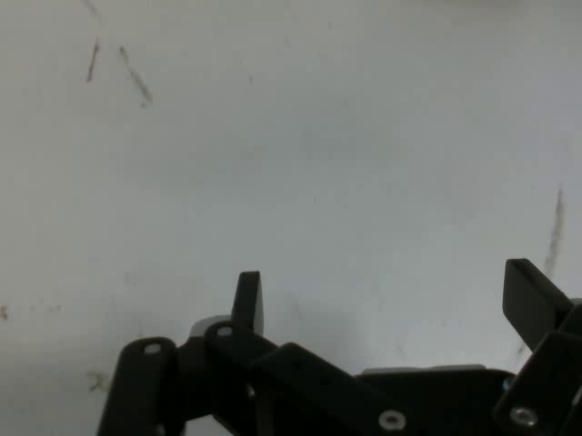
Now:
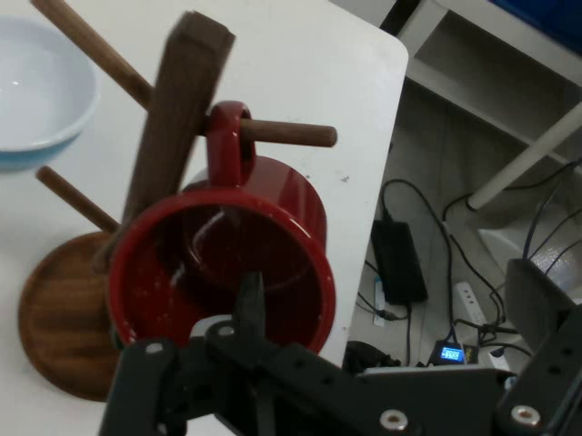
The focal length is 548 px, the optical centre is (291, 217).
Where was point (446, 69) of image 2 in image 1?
out of view
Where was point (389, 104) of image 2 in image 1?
out of view
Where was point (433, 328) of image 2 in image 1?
out of view
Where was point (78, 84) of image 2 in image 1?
out of view
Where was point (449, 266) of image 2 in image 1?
out of view
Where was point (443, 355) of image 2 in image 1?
out of view
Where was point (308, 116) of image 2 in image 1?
out of view
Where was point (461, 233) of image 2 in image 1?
out of view
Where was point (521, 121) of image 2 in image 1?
out of view
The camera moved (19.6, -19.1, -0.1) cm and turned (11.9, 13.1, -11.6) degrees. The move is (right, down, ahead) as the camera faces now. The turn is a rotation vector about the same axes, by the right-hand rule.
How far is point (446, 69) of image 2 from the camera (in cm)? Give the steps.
Same point in image 1: out of view, so can't triangulate
Estimated depth ≈ 139.6 cm
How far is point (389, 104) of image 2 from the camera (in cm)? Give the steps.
Same point in image 1: out of view, so can't triangulate
Estimated depth ≈ 71.2 cm
